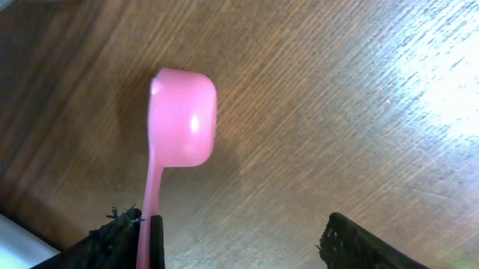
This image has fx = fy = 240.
from the fingertips, is the pink plastic scoop under 0.89 in away
Yes or no? No
